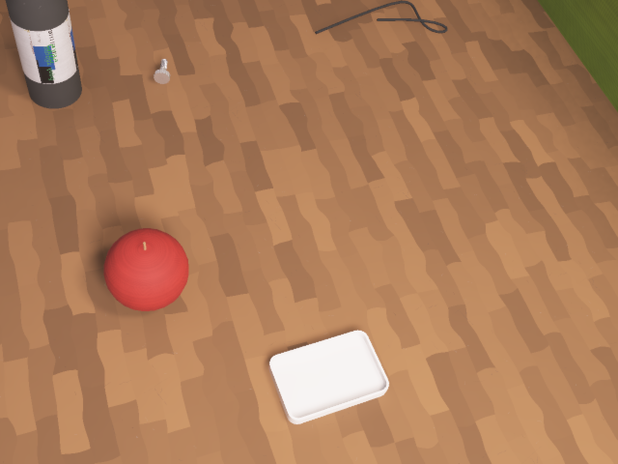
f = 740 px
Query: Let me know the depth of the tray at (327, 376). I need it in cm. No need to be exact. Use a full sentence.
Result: The distance between the lens and the tray at (327, 376) is 71 cm.
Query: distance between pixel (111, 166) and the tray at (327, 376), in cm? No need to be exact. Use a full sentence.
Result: The real-world distance between pixel (111, 166) and the tray at (327, 376) is approximately 34 cm.
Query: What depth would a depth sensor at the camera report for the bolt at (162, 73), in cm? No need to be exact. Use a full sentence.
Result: The bolt at (162, 73) has a depth from the camera of 88 cm.
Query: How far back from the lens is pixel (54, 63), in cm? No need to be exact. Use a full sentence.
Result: Judging by eye, pixel (54, 63) is 80 cm from the camera.
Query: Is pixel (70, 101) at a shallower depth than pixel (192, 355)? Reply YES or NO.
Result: NO.
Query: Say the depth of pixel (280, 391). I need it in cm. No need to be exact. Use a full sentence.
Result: Pixel (280, 391) has a depth from the camera of 69 cm.
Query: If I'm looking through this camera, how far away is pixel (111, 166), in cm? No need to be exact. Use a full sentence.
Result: Measured from the camera, pixel (111, 166) is 82 cm away.
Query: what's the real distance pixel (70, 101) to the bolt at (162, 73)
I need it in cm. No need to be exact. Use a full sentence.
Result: The Euclidean distance from pixel (70, 101) to the bolt at (162, 73) measures 11 cm.
